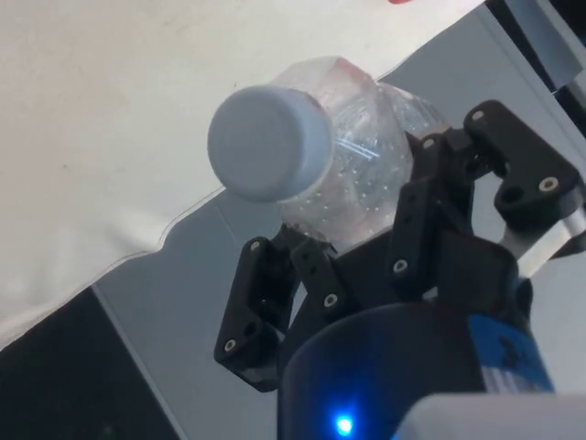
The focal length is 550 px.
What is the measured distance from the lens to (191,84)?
1.503ft

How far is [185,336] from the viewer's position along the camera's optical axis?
1.441 metres

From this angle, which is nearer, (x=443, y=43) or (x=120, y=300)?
(x=443, y=43)

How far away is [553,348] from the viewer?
1.290m

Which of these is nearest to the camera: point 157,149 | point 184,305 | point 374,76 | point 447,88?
point 157,149

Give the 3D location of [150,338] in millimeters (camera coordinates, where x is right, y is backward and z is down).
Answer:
(-378, -1465, 285)

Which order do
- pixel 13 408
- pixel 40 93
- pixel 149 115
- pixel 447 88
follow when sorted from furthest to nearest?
pixel 447 88 → pixel 13 408 → pixel 149 115 → pixel 40 93

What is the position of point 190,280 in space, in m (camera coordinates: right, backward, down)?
(-0.269, -1.438, 0.129)

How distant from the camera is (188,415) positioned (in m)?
1.438

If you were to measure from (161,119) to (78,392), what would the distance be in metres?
0.980

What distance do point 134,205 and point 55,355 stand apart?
31.18 inches

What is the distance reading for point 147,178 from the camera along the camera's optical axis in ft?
1.925

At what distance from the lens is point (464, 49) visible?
1.312 metres

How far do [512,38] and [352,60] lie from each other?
0.854 metres

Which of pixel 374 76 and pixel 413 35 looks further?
pixel 374 76

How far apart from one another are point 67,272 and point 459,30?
104.4 cm

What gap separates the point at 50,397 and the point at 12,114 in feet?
3.315

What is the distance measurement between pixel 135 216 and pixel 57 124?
0.282m

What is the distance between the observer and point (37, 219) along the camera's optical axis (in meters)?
0.520

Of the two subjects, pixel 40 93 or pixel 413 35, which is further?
pixel 413 35

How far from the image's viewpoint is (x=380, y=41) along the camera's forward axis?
0.627 metres

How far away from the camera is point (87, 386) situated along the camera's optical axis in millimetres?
1295

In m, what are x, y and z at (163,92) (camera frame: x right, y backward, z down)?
(-0.104, -0.442, -0.109)
